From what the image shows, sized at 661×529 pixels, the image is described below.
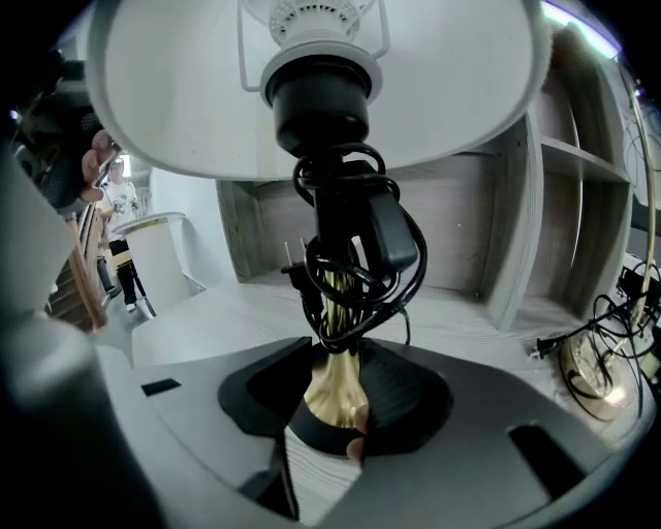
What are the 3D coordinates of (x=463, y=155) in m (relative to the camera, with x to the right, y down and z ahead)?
(0.226, -0.188, 0.192)

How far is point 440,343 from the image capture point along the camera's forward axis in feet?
0.56

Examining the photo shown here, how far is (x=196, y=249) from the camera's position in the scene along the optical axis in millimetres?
966

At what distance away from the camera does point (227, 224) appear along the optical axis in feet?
1.19

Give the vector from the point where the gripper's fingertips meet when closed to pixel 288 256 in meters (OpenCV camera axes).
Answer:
(-0.123, -0.072, 0.338)

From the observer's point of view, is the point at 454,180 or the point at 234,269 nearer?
the point at 454,180

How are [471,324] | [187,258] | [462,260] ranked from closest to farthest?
[471,324] < [462,260] < [187,258]

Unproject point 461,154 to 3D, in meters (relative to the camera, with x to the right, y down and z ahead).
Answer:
(0.223, -0.190, 0.193)

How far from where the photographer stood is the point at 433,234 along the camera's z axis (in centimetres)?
26.9

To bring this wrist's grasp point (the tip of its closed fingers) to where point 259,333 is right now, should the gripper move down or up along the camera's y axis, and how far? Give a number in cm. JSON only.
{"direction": "down", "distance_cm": 5.7}

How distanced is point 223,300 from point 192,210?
96.3 cm

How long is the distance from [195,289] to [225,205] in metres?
1.54

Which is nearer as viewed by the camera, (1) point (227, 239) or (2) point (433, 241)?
(2) point (433, 241)

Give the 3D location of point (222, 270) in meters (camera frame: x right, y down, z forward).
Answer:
(-0.653, 0.041, 0.809)

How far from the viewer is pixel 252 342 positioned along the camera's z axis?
202mm

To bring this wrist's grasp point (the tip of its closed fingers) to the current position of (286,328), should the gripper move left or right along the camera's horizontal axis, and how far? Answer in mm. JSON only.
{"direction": "left", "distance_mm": 67}

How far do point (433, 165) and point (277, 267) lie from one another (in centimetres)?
48.8

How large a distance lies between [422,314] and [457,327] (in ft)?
0.19

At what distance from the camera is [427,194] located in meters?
0.25

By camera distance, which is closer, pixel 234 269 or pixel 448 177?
pixel 448 177

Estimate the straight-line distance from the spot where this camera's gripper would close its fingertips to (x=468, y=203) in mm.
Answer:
317

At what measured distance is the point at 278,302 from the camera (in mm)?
305

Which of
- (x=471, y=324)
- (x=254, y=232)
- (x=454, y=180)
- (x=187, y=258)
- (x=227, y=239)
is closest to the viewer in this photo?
(x=471, y=324)

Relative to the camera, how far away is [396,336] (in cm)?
19.8

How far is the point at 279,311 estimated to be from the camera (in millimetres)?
275

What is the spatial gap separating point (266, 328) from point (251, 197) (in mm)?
374

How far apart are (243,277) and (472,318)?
536 mm
